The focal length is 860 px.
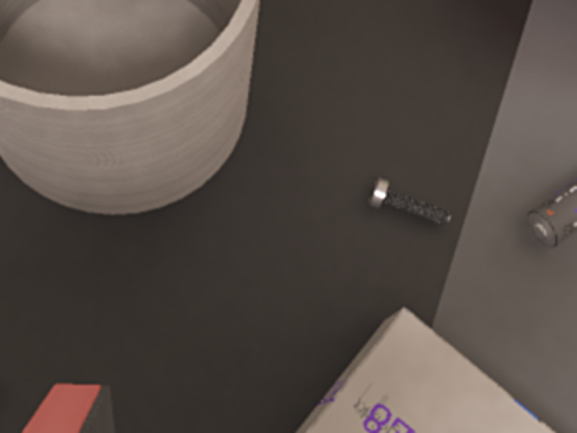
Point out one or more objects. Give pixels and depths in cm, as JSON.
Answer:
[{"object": "mug", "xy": [61, 0], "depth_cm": 28.1}, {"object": "bolt", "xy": [405, 204], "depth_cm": 27.2}]

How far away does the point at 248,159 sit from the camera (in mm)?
277

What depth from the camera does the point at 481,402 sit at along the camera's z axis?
0.770 ft

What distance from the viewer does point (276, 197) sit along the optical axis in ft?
0.903

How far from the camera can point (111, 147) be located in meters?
0.211

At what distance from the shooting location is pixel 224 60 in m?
0.197

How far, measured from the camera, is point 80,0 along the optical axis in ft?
0.924

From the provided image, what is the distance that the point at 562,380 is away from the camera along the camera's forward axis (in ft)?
0.883
